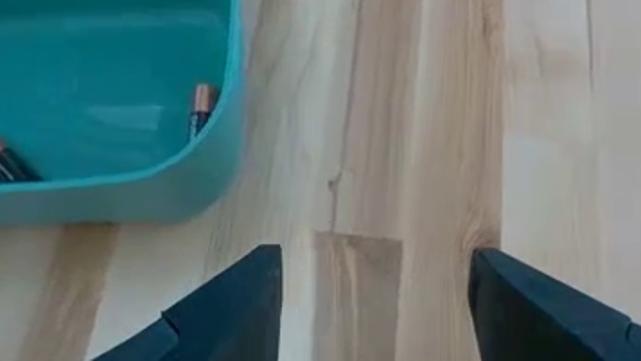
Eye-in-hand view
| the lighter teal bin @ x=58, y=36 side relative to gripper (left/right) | left |
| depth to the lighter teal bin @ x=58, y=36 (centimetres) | 31.0 |
